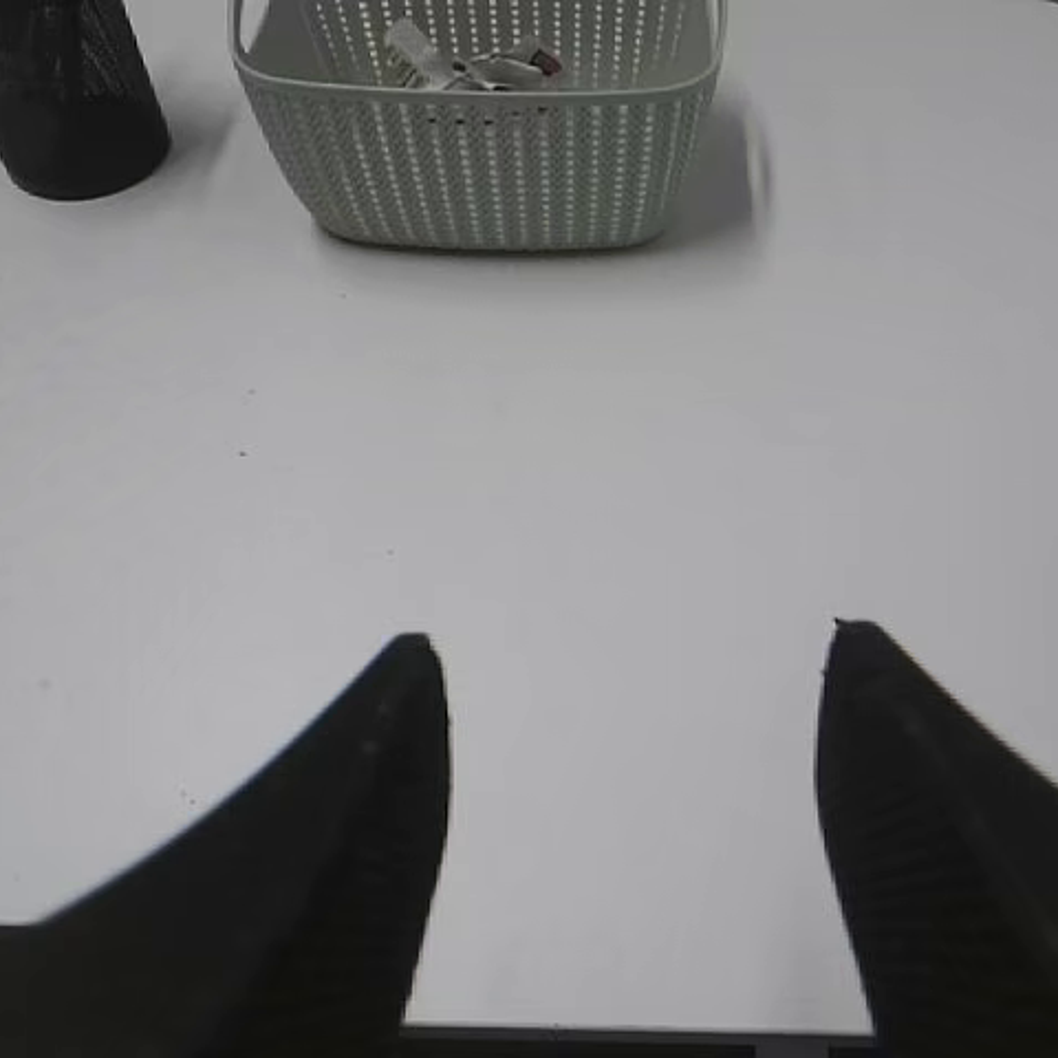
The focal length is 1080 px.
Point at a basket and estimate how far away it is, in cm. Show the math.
Position in the image: (494, 144)
Opposite edges: (261, 126), (702, 126)
Span in the image = 702 - 261 = 441 px
Real span ≈ 18.4 cm
Distance from the camera = focal length × real span / span in the image = 1080 × 18.4 / 441 = 45.1 cm
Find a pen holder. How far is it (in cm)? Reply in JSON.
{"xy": [51, 91], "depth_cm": 48.1}
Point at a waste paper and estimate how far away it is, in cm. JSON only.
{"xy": [501, 71], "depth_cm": 54.7}
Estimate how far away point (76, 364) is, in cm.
45.5
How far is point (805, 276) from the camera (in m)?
0.50
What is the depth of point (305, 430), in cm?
43.5
